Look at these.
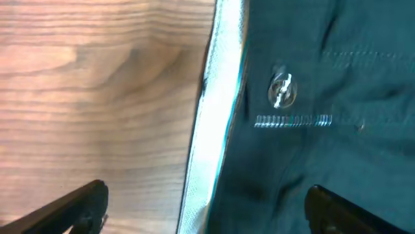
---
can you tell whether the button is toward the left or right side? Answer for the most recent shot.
right
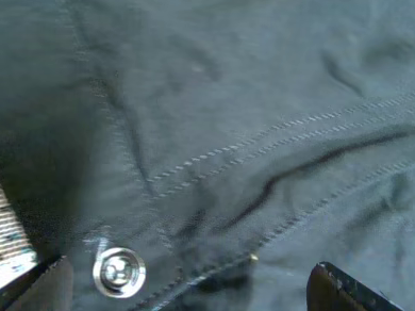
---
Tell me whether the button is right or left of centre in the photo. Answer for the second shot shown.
left
